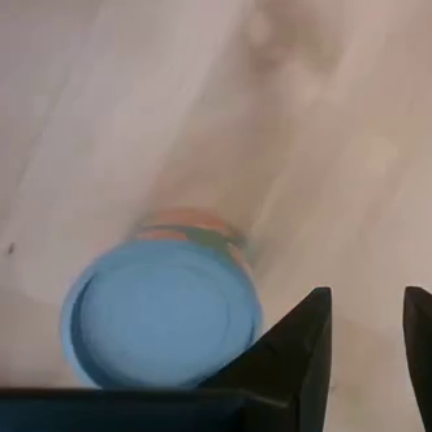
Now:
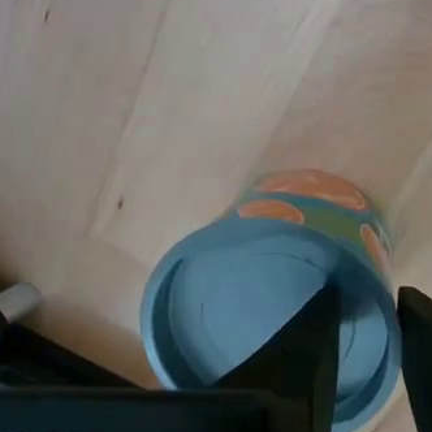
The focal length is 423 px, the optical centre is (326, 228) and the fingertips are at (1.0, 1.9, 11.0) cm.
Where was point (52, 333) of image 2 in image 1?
out of view
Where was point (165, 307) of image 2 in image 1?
[79, 318]
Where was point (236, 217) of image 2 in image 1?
[137, 241]
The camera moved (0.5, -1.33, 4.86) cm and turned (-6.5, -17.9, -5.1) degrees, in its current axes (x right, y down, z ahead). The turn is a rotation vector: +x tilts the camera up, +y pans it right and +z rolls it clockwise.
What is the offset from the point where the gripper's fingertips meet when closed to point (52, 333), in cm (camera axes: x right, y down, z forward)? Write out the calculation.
In image 1: out of view, so can't triangulate
Depth by eye: about 17.3 cm
Right of the camera: about -11.4 cm
Down from the camera: about 4.3 cm
Offset = (right, down, depth) - fingertips = (-11.4, 4.3, 17.3) - (1.0, 1.9, 11.0) = (-12.4, 2.4, 6.3) cm
Would the fingertips close on that exact spot? no
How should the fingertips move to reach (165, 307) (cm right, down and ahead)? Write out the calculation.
In image 1: (79, 318)
Lens distortion: small
With the camera's turn undone = (79, 318) rotated by (6.5, 17.9, 5.1) degrees = (231, 247)
Disparity in x = 231 - 165 = 66 px
Pixels from centre = 231 - 326 = -95 px
Depth = (focal length * move right - pixels from centre * move ahead) / disparity = (423 * 0.5 - (-95) * 4.86) / 66 = (211.5 - (-461.7)) / 66 = 673.2 / 66 = 10.2 cm
Right of the camera = (x - centre x) * depth / focal length = (165 - 326) * 10.2 / 423 = -3.9 cm
Down from the camera = (y - centre y) * depth / focal length = (307 - 228) * 10.2 / 423 = 1.9 cm
Offset = (right, down, depth) - fingertips = (-3.9, 1.9, 10.2) - (1.0, 1.9, 11.0) = (-4.9, 0.0, -0.8) cm
Would the fingertips close on that exact spot? maybe
